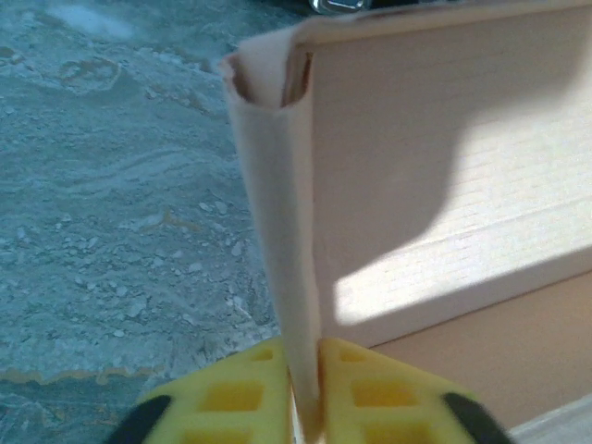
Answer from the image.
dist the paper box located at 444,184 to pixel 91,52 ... 0.143 m
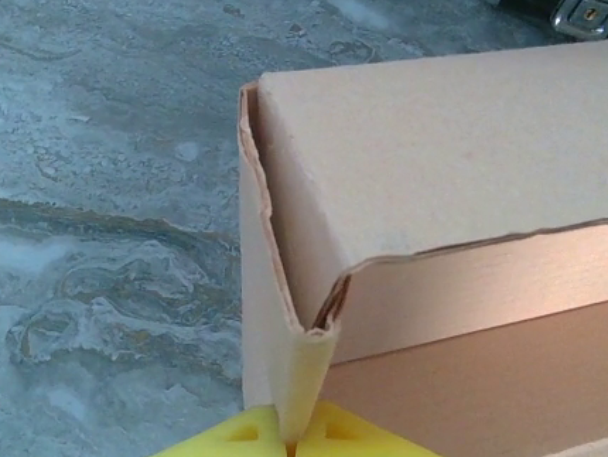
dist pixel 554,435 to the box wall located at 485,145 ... 0.120 m
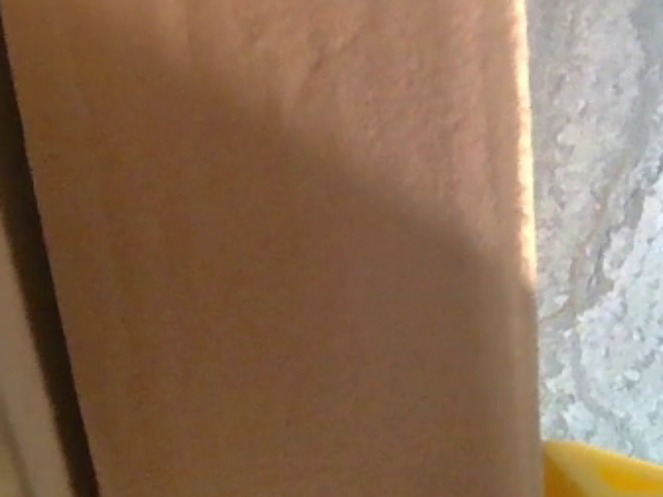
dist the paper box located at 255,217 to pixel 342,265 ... 0.008 m
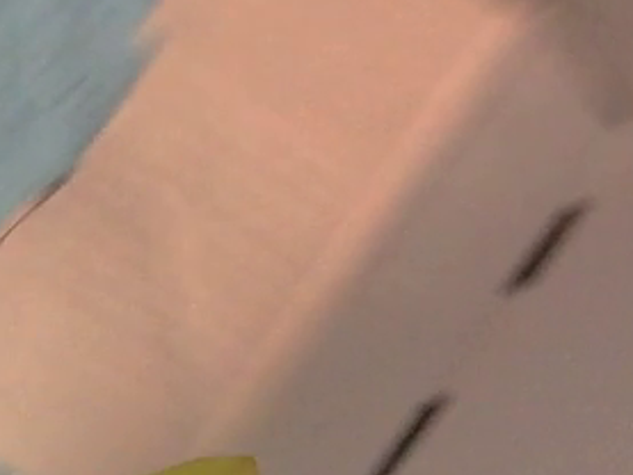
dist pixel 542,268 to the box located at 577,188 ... 0.017 m
